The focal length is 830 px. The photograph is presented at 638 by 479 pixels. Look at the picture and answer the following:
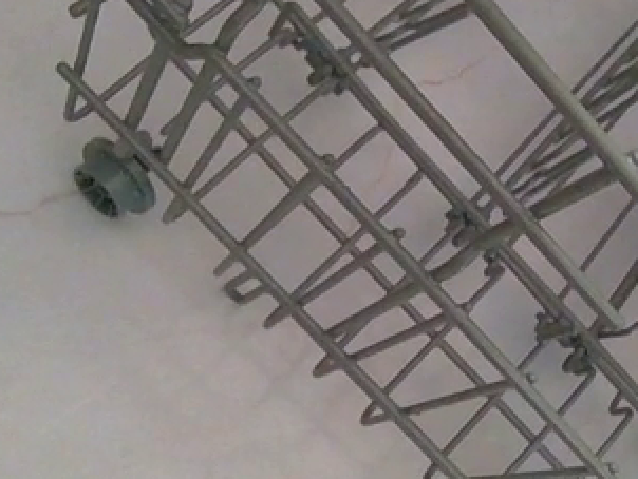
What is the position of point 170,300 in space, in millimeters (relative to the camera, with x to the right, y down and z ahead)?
(-64, 27, 377)

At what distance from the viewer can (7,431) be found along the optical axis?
339 millimetres

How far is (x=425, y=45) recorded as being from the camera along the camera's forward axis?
464 mm

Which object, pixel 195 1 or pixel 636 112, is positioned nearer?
pixel 195 1

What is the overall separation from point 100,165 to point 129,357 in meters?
0.081

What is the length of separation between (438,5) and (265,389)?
0.234 metres

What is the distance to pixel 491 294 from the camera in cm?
42.0

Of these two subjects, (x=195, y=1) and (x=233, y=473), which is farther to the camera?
(x=195, y=1)

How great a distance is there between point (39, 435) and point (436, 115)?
223 mm

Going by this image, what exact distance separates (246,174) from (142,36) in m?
0.081

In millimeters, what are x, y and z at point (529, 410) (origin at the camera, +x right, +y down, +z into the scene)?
(108, 88, 412)

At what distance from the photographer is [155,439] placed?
1.168 ft

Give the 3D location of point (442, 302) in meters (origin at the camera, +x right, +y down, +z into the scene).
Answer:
(0.036, 0.019, 0.241)

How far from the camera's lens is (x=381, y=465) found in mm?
386

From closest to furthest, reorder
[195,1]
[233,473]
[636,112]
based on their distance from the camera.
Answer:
1. [233,473]
2. [195,1]
3. [636,112]

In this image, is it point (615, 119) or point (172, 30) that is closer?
point (172, 30)

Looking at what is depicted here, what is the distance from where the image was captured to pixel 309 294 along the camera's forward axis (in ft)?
1.267

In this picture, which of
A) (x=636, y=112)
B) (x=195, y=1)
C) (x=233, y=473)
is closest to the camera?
(x=233, y=473)

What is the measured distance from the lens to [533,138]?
0.458 metres

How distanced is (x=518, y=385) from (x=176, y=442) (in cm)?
17.1

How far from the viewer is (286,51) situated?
1.397 feet

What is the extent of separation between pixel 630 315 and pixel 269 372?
0.205 metres

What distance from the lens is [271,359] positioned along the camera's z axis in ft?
1.260
